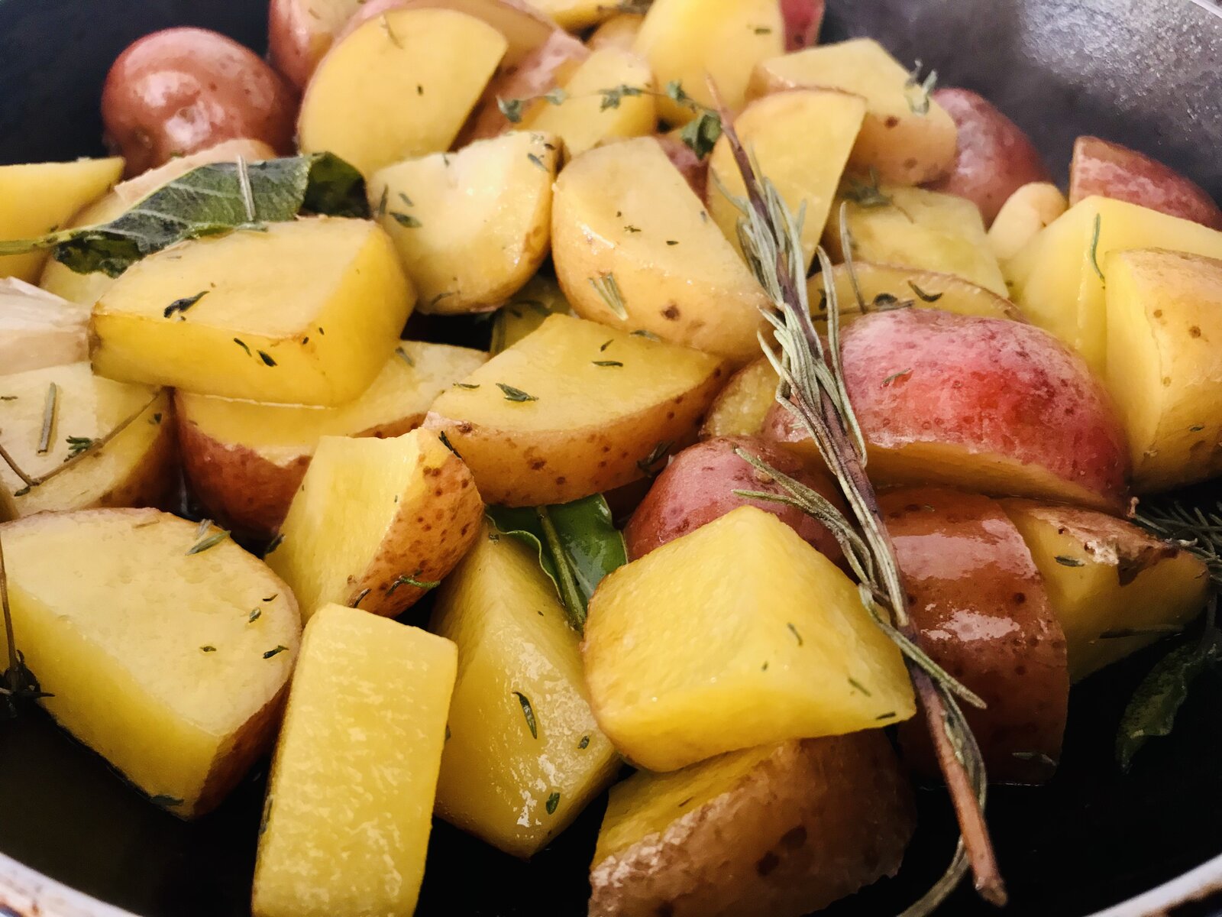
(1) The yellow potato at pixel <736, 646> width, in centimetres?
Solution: Approx. 3.7 cm
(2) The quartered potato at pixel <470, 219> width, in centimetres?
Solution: Approx. 3.3 cm
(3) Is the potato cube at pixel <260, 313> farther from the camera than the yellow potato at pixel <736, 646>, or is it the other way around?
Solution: The potato cube
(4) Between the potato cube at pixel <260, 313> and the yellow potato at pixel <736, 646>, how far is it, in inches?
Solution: Approx. 3.5 in
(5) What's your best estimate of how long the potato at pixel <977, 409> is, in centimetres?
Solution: Approx. 5.0 cm
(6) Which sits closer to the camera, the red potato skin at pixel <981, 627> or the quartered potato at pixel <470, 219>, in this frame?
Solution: The red potato skin
